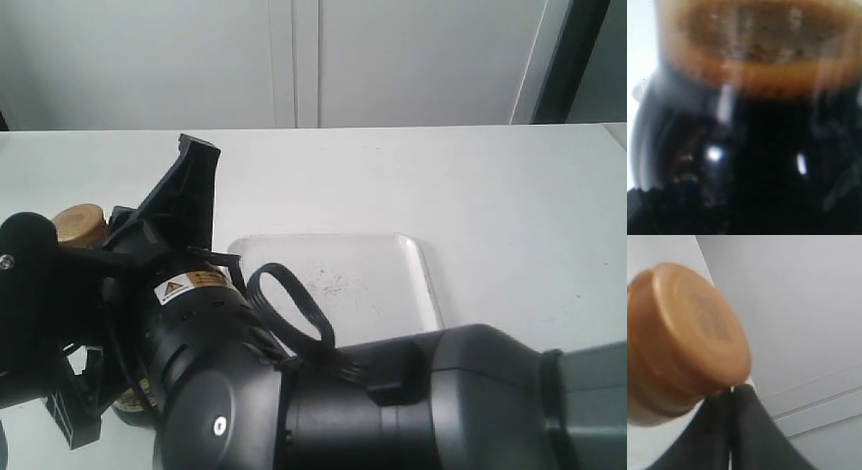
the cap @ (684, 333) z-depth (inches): 3.6
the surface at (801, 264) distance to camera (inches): 39.2
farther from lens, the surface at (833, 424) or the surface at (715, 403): surface at (833, 424)
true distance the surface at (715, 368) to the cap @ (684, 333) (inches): 0.5
